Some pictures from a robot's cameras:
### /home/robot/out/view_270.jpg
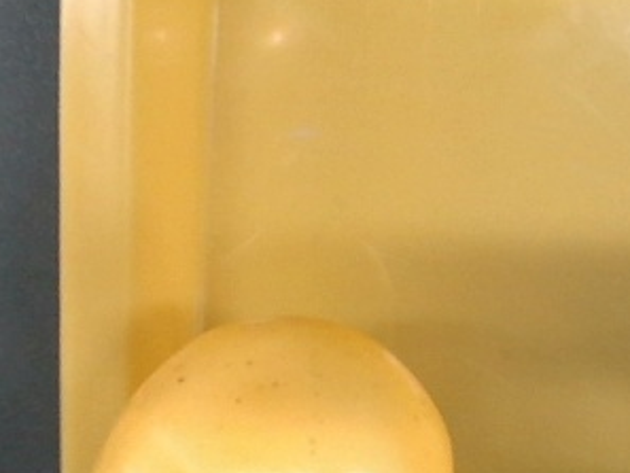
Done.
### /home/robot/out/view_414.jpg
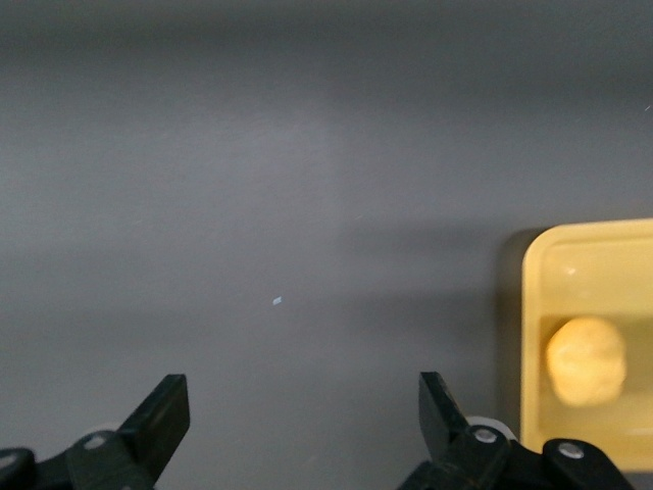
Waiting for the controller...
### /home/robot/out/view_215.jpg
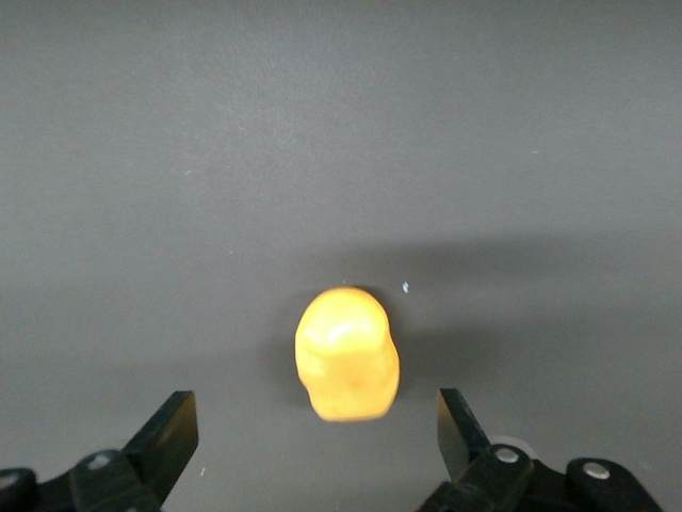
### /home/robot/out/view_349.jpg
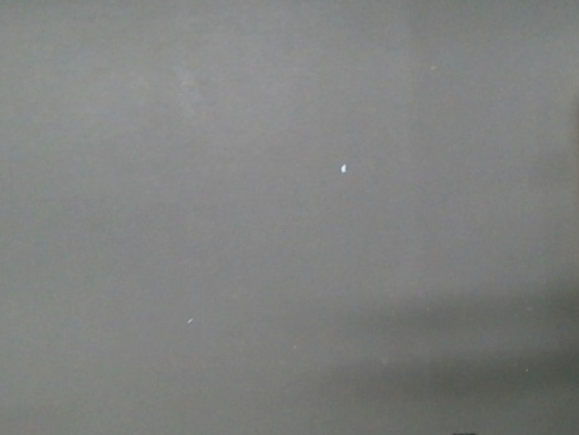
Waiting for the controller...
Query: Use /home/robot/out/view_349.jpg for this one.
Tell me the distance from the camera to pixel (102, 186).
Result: roughly 54.3 cm
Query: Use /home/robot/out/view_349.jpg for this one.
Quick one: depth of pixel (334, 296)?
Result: roughly 53.3 cm
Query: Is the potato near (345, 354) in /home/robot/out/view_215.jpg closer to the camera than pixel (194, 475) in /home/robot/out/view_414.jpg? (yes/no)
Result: yes
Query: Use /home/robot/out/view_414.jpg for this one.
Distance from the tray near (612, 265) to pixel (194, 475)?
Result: roughly 49.3 cm
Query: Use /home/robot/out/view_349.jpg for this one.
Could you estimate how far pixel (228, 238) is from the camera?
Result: roughly 53.7 cm
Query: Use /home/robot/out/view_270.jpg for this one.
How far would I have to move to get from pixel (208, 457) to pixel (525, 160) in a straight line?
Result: roughly 9.6 cm
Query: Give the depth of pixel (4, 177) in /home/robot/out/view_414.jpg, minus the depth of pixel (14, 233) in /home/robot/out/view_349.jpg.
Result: -14.4 cm
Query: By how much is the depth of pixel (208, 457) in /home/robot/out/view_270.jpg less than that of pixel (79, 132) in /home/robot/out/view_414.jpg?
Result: 26.9 cm
